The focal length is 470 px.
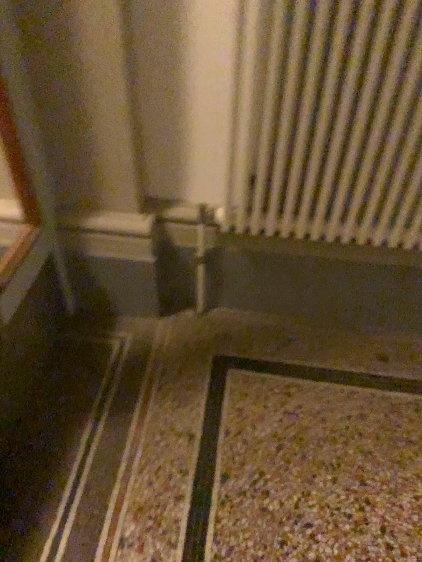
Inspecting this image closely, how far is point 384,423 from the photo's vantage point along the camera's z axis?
1.47 metres

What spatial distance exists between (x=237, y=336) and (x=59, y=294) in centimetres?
64

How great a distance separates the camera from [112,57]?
46.7 inches

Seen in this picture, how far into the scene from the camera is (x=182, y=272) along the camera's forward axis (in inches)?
68.0

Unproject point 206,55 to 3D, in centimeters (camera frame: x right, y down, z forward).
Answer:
(-1, -58, 124)

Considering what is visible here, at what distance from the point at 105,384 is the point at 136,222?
0.54 m

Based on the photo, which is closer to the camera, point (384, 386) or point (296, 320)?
point (384, 386)

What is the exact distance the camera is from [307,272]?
5.41 feet

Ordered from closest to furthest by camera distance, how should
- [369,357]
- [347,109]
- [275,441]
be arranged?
[347,109]
[275,441]
[369,357]

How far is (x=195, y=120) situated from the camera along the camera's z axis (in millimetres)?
1375

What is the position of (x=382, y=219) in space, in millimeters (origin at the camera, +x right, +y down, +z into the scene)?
(507, -163, 1389)

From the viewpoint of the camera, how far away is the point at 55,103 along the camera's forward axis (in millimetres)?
1276

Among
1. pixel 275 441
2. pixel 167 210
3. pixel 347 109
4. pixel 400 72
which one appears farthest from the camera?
pixel 167 210

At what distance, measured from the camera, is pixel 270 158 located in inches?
52.2

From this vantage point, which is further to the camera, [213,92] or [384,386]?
[384,386]

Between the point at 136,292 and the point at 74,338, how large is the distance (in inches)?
10.6

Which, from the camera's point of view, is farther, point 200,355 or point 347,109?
point 200,355

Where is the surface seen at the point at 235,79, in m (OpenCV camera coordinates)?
(0.07, -0.53, 1.28)

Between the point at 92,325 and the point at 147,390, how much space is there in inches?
13.8

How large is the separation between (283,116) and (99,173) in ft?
1.86

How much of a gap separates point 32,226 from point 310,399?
3.37ft

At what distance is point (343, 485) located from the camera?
4.35 ft

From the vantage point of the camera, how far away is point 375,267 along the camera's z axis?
5.20 ft
